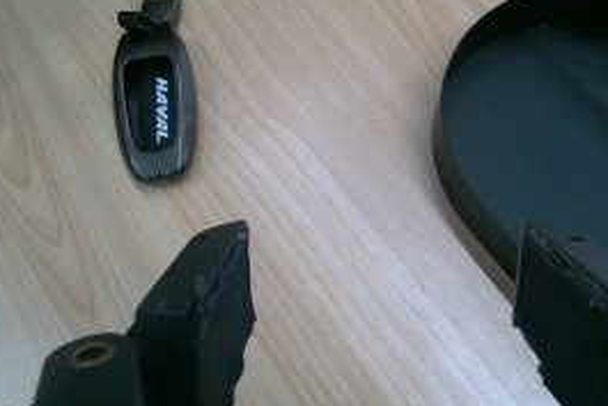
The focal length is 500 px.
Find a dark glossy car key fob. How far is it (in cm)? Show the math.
Location: (154, 99)
Endpoints: (113, 80), (191, 72)
Size in the image = sqrt((191 - 113)^2 + (80 - 72)^2) = 78 px
Real size ≈ 3.9 cm
Depth = focal length * real size / size in the image = 500 * 3.9 / 78 = 25.0 cm
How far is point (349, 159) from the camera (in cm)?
25.3
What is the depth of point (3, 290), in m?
0.23
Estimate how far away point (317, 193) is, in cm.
24.7
